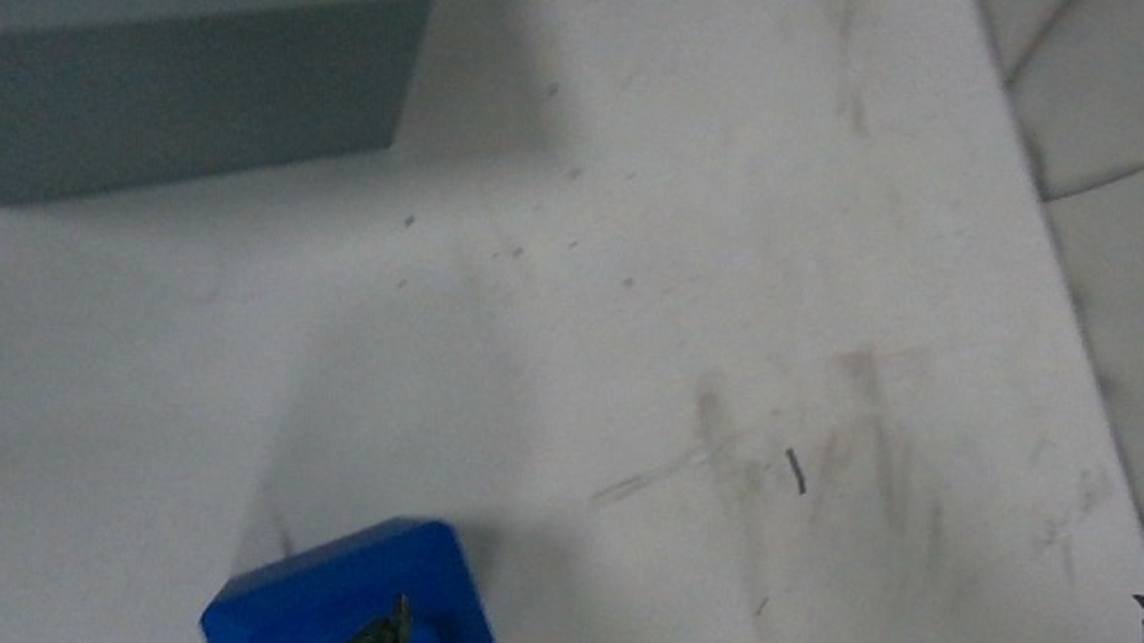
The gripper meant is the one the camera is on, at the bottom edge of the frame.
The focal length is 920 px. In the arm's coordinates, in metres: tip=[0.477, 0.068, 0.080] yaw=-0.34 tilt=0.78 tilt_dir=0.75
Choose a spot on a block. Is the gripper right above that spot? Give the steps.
Block: pixel (313, 600)
Going straight down, the gripper lands at: (443, 578)
Gap right in the picture ≈ -0.039 m
Gap up in the picture ≈ -0.002 m
Picture right, in the arm's axes = (cos(yaw), sin(yaw)) = (cos(-0.34), sin(-0.34)) = (0.943, -0.333)
Picture up, in the arm's axes = (-sin(yaw), cos(yaw)) = (0.333, 0.943)
Move = gap right * picture right + gap up * picture up = -0.039 * (0.943, -0.333) + (-0.002) * (0.333, 0.943) = (-0.037, 0.011) m
Target = tip + move = (0.477, 0.068) + (-0.037, 0.011) = (0.440, 0.079) m
Length of the move = sqrt((-0.037)^2 + 0.011^2) = 0.039 m
Lined up (within 0.02 m)? 0.039 >= 0.02, so no
